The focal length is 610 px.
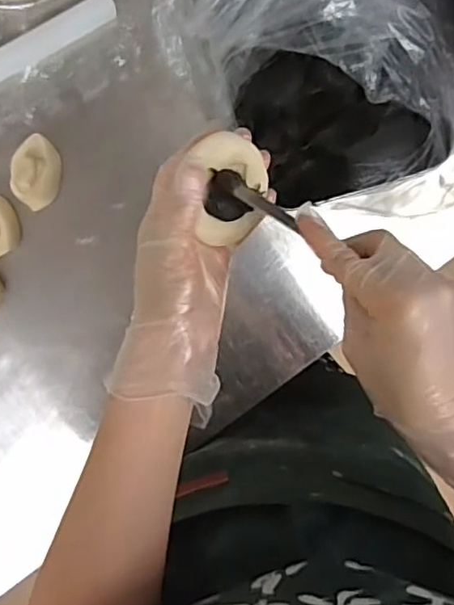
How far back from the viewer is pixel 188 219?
14.31 inches

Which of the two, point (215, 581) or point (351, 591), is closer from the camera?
point (351, 591)

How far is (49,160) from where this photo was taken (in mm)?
533

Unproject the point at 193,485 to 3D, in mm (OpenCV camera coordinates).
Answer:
(-30, 149, 517)

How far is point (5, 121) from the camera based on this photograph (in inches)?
21.70

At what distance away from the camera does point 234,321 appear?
0.608 m

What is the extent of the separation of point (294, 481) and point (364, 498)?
5.7 centimetres

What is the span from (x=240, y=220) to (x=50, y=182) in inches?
8.74

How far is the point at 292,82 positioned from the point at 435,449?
311 millimetres

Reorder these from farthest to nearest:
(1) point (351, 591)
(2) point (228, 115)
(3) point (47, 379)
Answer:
1. (3) point (47, 379)
2. (2) point (228, 115)
3. (1) point (351, 591)

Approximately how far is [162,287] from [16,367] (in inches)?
10.84

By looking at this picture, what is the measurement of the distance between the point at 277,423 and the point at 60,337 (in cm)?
23.9

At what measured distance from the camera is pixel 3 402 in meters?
0.586

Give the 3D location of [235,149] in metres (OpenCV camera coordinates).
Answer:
(0.005, -0.104, 0.397)

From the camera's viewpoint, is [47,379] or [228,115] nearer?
[228,115]

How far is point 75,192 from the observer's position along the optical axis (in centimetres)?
58.1

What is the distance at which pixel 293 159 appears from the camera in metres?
0.562

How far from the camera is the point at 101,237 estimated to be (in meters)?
0.597

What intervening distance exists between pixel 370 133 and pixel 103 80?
0.255 m

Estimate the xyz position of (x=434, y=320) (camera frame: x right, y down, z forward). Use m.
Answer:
(0.116, 0.008, 0.357)

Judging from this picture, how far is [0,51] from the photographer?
54.0 centimetres

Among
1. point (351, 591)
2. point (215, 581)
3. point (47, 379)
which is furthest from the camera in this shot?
point (47, 379)

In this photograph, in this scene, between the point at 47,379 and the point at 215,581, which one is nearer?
the point at 215,581
